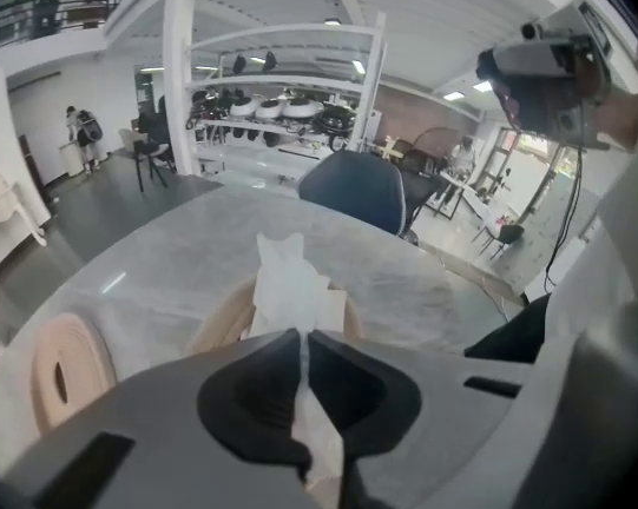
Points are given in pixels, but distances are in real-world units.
point (247, 245) → point (228, 269) length: 63mm
foreground pick, point (199, 296) vs point (247, 245): point (199, 296)
point (439, 286) depth: 336mm
point (176, 308)/point (228, 269) farther from lens: point (228, 269)
point (330, 108) distance to camera: 1232mm
